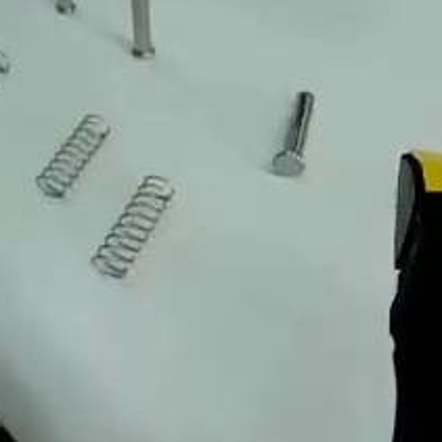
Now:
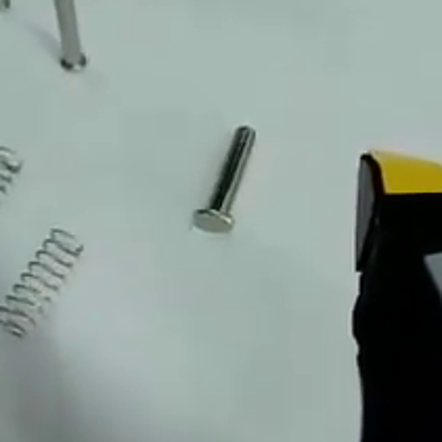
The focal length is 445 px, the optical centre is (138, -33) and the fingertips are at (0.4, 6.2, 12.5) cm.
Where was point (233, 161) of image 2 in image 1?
[297, 119]
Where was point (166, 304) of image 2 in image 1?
[251, 236]
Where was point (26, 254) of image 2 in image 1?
[121, 202]
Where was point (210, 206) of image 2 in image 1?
[285, 152]
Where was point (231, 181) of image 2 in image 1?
[298, 133]
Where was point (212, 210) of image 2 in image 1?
[288, 153]
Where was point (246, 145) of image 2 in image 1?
[307, 107]
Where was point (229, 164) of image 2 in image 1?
[294, 121]
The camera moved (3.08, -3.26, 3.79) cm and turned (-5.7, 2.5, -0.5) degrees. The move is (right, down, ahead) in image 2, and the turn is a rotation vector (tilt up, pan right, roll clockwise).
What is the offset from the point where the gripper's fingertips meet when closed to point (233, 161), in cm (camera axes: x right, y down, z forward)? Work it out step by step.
In image 1: (297, 119)
Lens distortion: significant, but it mostly cancels in the depth
With the camera's turn undone = (297, 119) rotated by (5.7, -2.5, 0.5) degrees = (270, 70)
Shift in y = 70 − 161 = -91 px
Pixels from centre = 70 − (-33) = 103 px
Depth = (focal length × move down − pixels from centre × move ahead) / shift = (445 × (-3.26) − 103 × 3.79) / (-91) = (-1450.7 − 390.37) / (-91) = -1841.07 / (-91) = 20.2 cm
Right of the camera ≈ 4.7 cm
Down from the camera ≈ 9.6 cm
From the fingertips = (right, down, depth) − fingertips = (4.7, 9.6, 20.2) − (0.4, 6.2, 12.5) = (4.3, 3.4, 7.7) cm
Between the fingers? no
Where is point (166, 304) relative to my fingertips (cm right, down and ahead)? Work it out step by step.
In image 1: (251, 236)
Lens distortion: too large to triangulate
Estimated depth ≈ 13.8 cm
Right of the camera ≈ 1.1 cm
Down from the camera ≈ 13.3 cm
From the fingertips = (right, down, depth) − fingertips = (1.1, 13.3, 13.8) − (0.4, 6.2, 12.5) = (0.7, 7.1, 1.3) cm
Between the fingers? no
